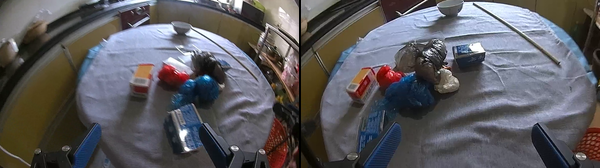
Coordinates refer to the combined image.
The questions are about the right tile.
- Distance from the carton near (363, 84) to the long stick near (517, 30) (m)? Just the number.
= 0.478
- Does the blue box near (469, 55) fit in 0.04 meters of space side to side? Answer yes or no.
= No
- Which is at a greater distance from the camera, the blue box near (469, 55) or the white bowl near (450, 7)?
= white bowl
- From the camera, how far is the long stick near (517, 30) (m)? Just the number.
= 0.486
